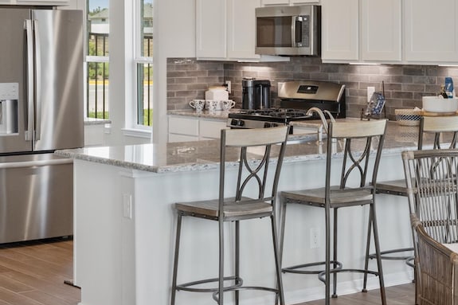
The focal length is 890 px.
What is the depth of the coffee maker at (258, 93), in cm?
766.4
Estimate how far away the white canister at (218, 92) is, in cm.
796.9
